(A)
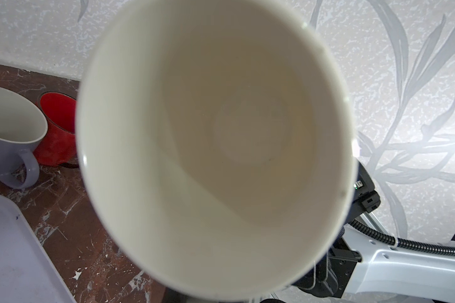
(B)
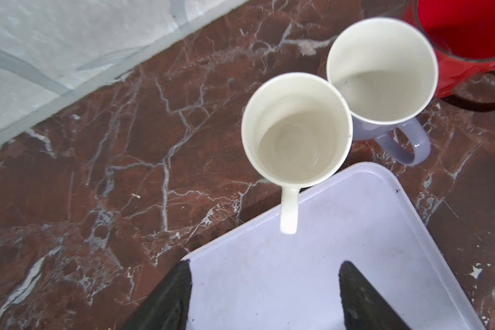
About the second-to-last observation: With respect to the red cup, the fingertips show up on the right side of the frame.
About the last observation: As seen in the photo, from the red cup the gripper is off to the left.
